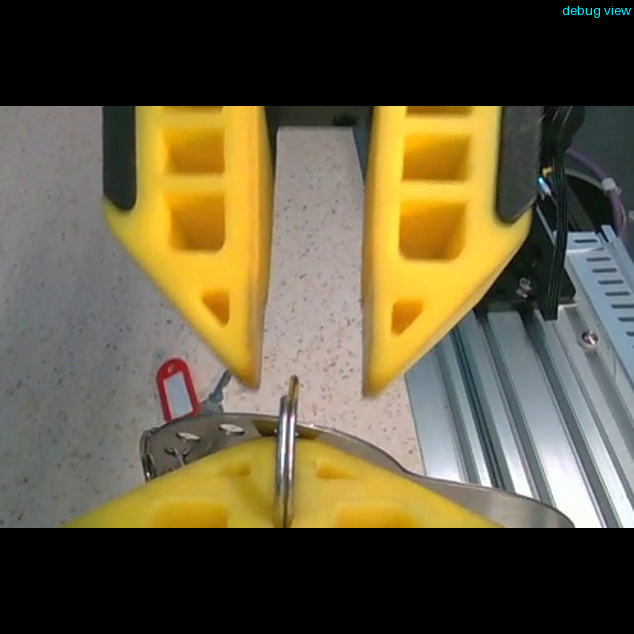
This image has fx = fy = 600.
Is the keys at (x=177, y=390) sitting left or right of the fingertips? left
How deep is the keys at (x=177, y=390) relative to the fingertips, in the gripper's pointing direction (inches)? 9 inches
